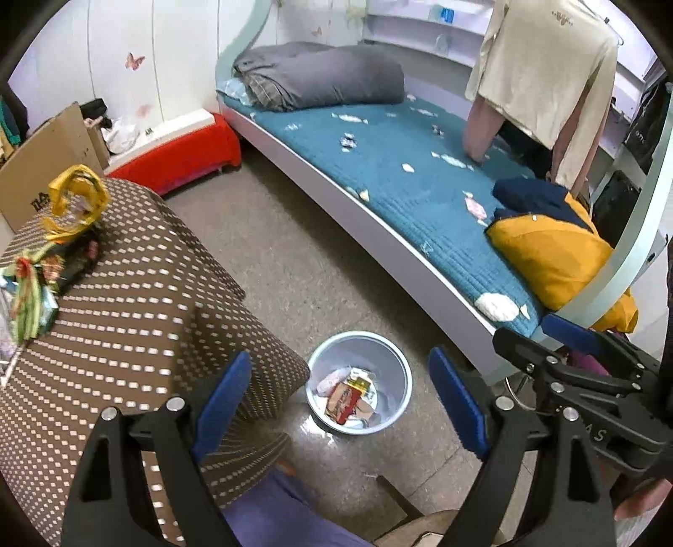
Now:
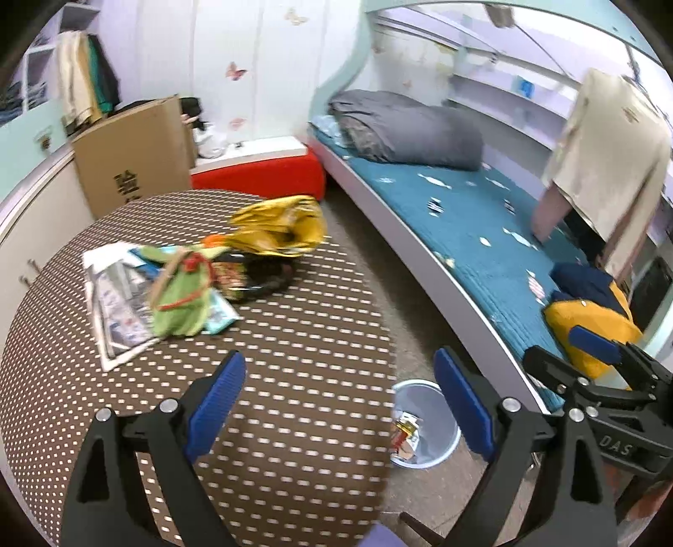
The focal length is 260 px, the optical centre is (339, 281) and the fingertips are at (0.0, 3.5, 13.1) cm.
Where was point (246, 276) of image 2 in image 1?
[63, 266]
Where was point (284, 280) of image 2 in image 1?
[86, 258]
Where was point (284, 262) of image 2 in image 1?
[91, 240]
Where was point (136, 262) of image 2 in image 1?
[4, 283]
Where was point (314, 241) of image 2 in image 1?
[93, 210]
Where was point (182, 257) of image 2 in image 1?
[16, 267]
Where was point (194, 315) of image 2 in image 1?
[31, 317]
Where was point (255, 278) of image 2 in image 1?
[68, 265]
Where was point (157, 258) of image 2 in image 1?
[11, 274]
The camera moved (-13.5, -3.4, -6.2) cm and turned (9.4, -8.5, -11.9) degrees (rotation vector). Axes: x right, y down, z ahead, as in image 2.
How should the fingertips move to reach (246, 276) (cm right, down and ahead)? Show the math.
Match in image 1: (63, 266)
Lens distortion: too large to triangulate
Depth by eye ≈ 23.0 cm
Right of the camera ≈ -8.6 cm
Down from the camera ≈ -0.5 cm
From the fingertips = (right, down, depth) − fingertips = (-8.6, -0.5, 23.0) − (0.0, 3.5, 13.1) = (-8.6, -4.0, 9.9) cm
Between the fingers? no
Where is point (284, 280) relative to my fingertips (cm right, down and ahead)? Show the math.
Match in image 1: (86, 258)
Lens distortion: too large to triangulate
Depth by eye ≈ 24.2 cm
Right of the camera = (x − centre x) × depth ÷ focal length = (284 − 339) × 24.2 ÷ 260 = -5.1 cm
Down from the camera = (y − centre y) × depth ÷ focal length = (280 − 281) × 24.2 ÷ 260 = -0.1 cm
From the fingertips = (right, down, depth) − fingertips = (-5.1, -0.1, 24.2) − (0.0, 3.5, 13.1) = (-5.1, -3.6, 11.1) cm
Between the fingers? no
